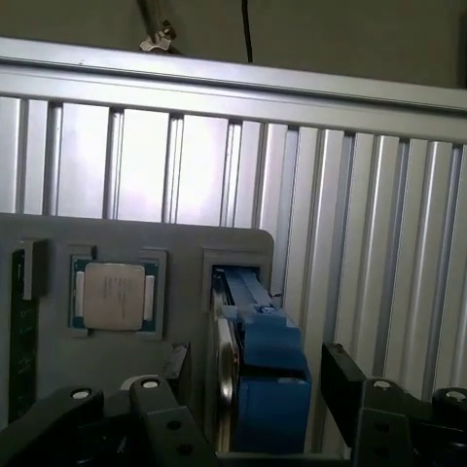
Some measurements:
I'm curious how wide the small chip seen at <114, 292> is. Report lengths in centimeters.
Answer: 3.7 centimeters
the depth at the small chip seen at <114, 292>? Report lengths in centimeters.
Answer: 23.7 centimeters
